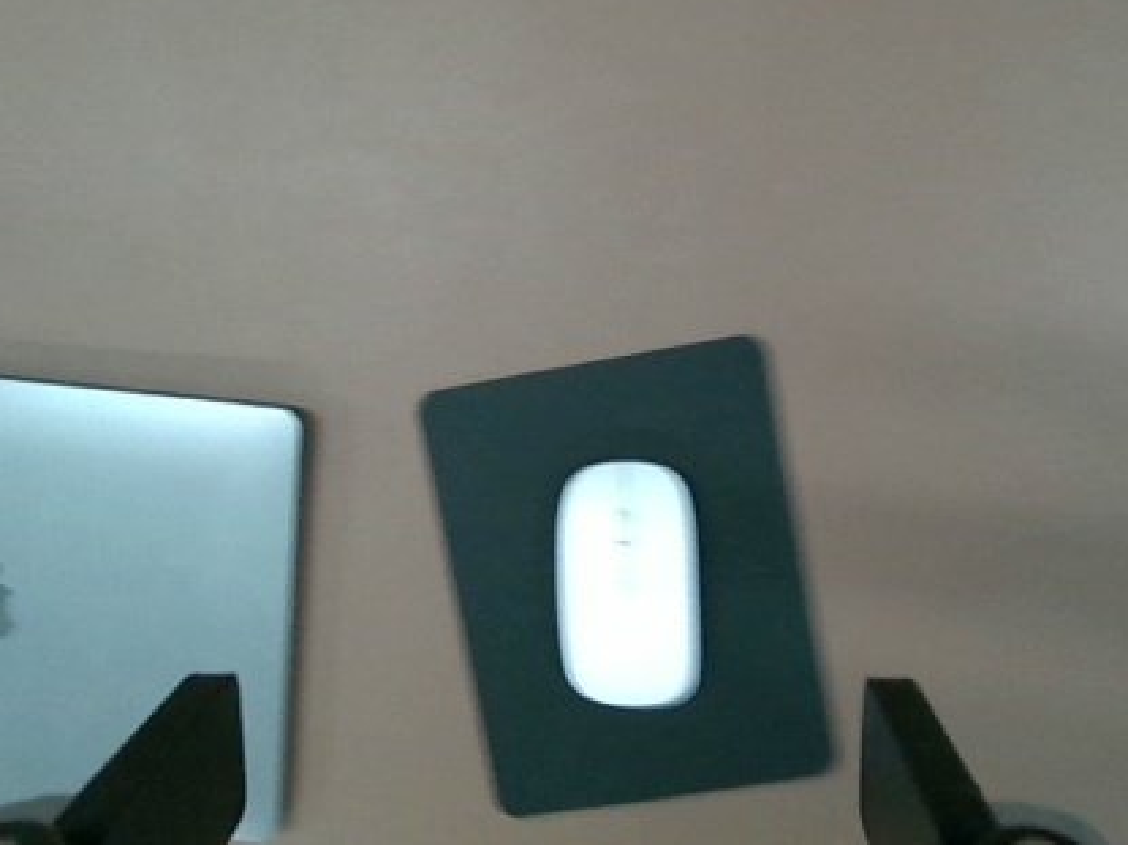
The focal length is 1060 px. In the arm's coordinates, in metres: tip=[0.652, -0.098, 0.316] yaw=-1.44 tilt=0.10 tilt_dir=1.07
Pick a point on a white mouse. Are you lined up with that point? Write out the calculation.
White mouse: at (623, 514)
Where the gripper would land: (651, 447)
Offset right in the picture ≈ -0.011 m
Offset up in the picture ≈ -0.025 m
Picture right, in the arm's axes = (cos(yaw), sin(yaw)) = (cos(-1.44), sin(-1.44)) = (0.130, -0.991)
Picture up, in the arm's axes = (-sin(yaw), cos(yaw)) = (0.991, 0.130)
Move = offset right × picture right + offset up × picture up = -0.011 × (0.130, -0.991) + (-0.025) × (0.991, 0.130) = (-0.026, 0.008) m
New position = tip + move = (0.652, -0.098) + (-0.026, 0.008) = (0.626, -0.090) m
Length of the move = √((-0.026)² + 0.008²) = 0.027 m
Lined up (within 0.02 m)? 0.027 ≥ 0.02, so no
